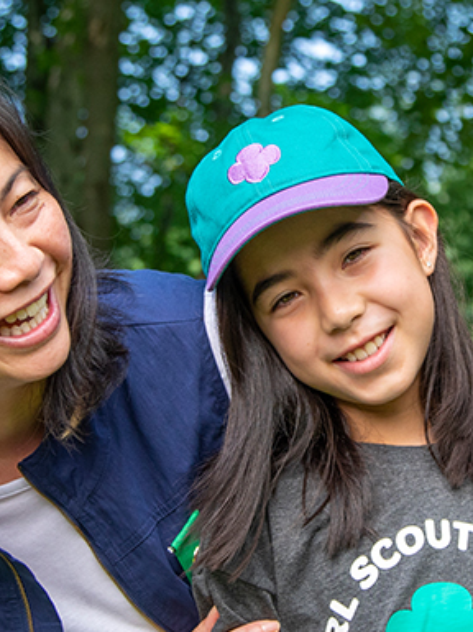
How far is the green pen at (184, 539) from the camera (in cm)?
181.1
